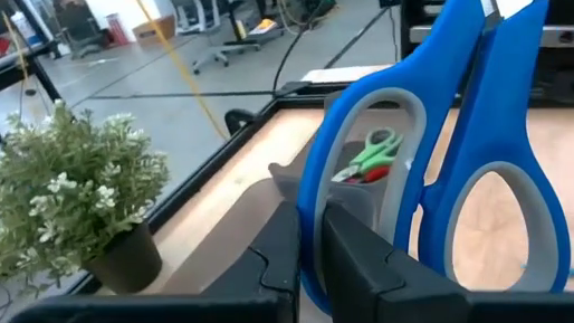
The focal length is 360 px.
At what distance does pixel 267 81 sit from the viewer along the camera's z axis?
325.4cm

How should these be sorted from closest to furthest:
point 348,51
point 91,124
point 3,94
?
point 91,124, point 3,94, point 348,51

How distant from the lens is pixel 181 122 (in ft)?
9.909

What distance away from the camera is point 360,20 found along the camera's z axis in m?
3.909

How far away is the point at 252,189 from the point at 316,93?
15.20 inches

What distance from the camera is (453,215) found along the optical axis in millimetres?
105

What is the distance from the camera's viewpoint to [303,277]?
93 millimetres

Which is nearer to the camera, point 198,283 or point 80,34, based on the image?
point 198,283

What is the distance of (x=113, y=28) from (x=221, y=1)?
6.279 feet

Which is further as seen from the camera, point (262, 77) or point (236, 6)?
point (236, 6)

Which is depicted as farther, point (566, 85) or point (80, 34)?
point (80, 34)

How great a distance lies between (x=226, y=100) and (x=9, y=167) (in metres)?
2.956

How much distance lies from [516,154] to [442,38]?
0.039m

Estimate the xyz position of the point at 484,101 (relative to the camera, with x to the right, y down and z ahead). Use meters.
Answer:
(0.054, -0.017, 0.101)

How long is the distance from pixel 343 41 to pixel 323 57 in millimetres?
373

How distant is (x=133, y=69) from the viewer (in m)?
4.910

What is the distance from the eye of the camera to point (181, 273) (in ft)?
1.014

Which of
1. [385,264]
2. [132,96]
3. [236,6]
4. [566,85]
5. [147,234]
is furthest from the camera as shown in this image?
[236,6]

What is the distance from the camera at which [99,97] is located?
418.0cm

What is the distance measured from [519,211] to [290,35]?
13.880 ft

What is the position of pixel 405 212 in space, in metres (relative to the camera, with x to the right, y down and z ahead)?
(0.033, 0.014, 0.102)

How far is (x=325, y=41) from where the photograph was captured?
3.685 m

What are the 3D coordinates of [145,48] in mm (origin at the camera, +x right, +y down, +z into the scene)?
(-2113, -1687, 5266)
